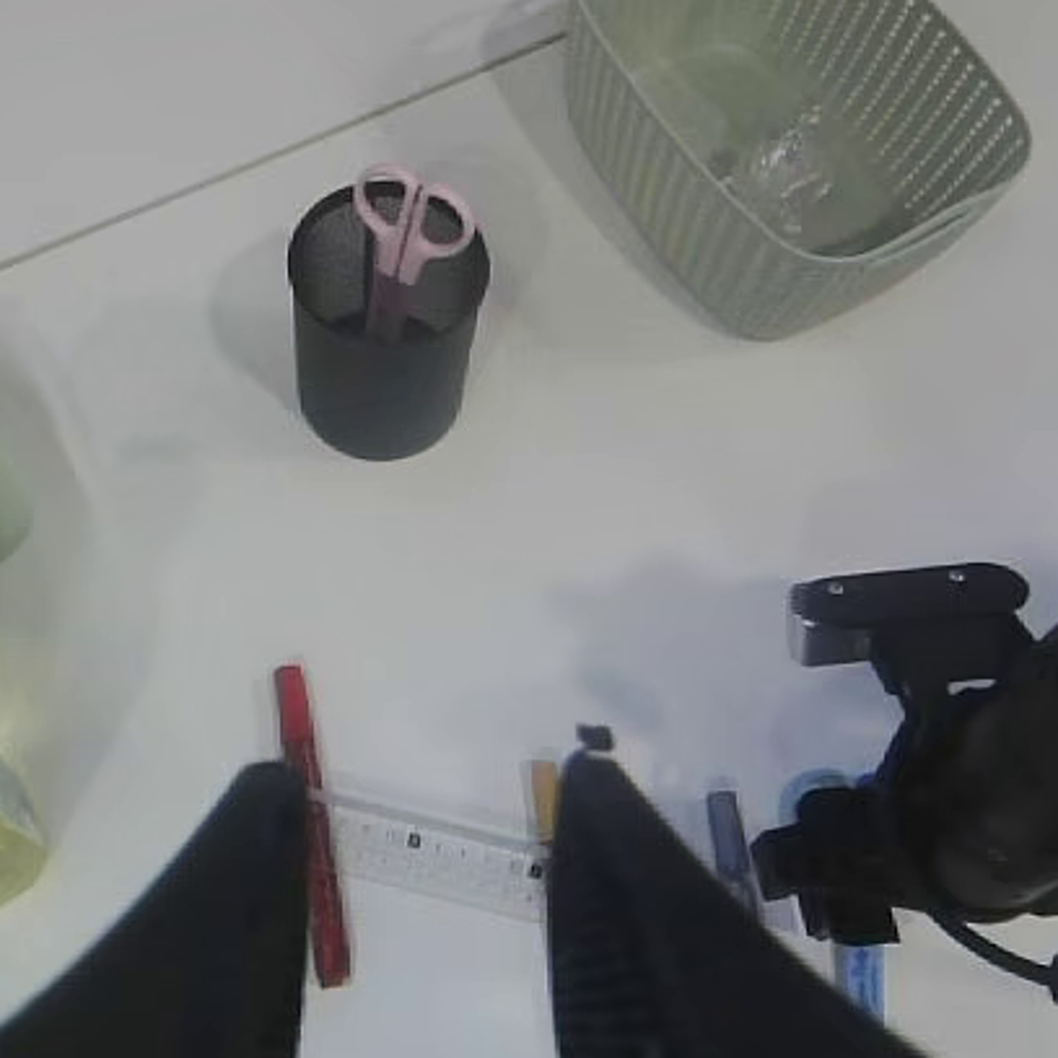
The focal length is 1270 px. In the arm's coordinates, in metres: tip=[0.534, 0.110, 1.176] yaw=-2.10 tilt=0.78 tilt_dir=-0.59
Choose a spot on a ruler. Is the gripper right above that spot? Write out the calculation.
Ruler: pixel (449, 846)
Spot straight below the gripper: (351, 1022)
Offset right in the picture: about 0.039 m
Offset up in the picture: about 0.067 m
Picture right, in the arm's axes = (cos(yaw), sin(yaw)) = (cos(-2.10), sin(-2.10)) = (-0.505, -0.863)
Picture up, in the arm's axes = (-sin(yaw), cos(yaw)) = (0.863, -0.505)
Move = offset right * picture right + offset up * picture up = 0.039 * (-0.505, -0.863) + 0.067 * (0.863, -0.505) = (0.038, -0.067) m
Goal = tip + move = (0.534, 0.110) + (0.038, -0.067) = (0.572, 0.043) m
Distance to move = sqrt(0.038^2 + (-0.067)^2) = 0.077 m
Lined up (within 0.02 m)? 0.077 >= 0.02, so no
